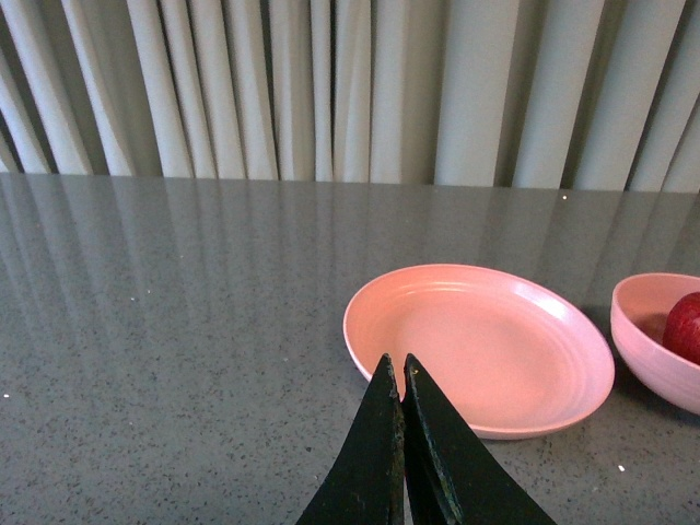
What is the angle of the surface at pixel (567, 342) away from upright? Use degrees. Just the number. 54
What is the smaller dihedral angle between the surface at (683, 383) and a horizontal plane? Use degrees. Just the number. 72
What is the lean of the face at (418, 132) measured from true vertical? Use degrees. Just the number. 3
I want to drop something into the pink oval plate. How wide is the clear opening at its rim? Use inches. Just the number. 7
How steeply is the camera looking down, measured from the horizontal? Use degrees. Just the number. 28
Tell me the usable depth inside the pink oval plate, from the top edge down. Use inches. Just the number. 1
